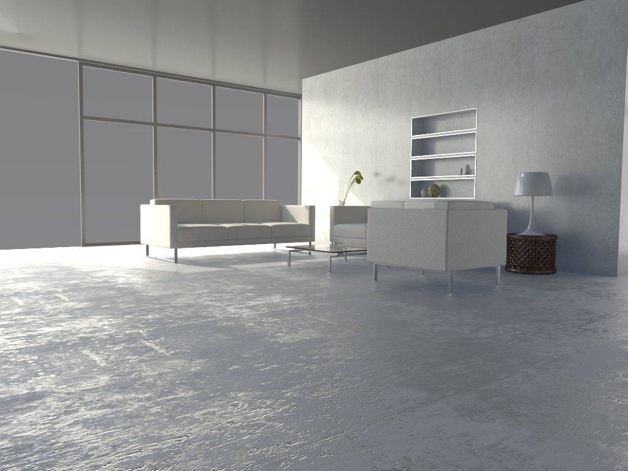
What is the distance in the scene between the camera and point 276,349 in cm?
237

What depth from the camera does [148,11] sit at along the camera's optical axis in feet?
17.6

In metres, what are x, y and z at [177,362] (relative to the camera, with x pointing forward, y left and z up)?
(2.17, 0.54, -0.50)

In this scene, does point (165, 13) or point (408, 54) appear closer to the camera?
point (165, 13)

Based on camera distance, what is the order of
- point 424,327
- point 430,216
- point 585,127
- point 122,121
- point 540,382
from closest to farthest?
1. point 540,382
2. point 424,327
3. point 430,216
4. point 585,127
5. point 122,121

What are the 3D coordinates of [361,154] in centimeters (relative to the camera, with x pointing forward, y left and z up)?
(733, -64, 110)

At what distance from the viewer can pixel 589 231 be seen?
16.5ft

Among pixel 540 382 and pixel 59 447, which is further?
pixel 540 382

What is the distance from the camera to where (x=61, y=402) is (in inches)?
67.9

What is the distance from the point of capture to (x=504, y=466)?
4.37 ft

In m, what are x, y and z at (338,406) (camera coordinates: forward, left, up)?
(1.71, -0.08, -0.54)

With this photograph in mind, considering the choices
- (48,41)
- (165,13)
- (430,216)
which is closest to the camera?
(430,216)

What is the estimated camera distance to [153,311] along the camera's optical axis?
3.14 m

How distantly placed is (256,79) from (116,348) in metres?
6.63

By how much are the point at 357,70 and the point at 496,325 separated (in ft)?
17.3

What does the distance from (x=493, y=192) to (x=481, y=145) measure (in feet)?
1.75

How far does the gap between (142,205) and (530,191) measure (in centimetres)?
402

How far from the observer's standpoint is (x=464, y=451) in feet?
4.63

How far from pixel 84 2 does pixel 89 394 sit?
454 centimetres

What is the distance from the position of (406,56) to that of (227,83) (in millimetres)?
3157

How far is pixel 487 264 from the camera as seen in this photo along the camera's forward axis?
4117 mm

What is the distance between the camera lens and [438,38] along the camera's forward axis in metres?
6.16
